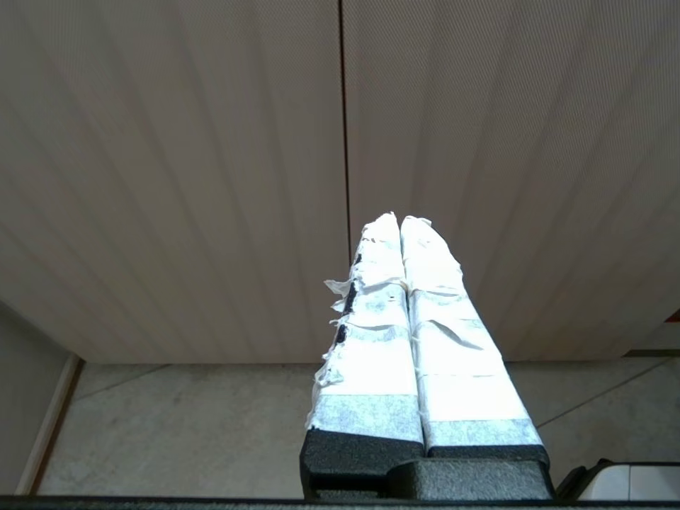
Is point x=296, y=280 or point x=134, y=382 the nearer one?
Point x=296, y=280

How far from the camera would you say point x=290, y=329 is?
63.4cm

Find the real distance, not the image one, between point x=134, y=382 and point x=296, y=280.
44.4cm

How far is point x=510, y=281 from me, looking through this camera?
52.4cm

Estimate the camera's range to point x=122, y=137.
35.9cm

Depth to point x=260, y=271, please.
51.1cm

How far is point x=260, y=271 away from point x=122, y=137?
20.3cm

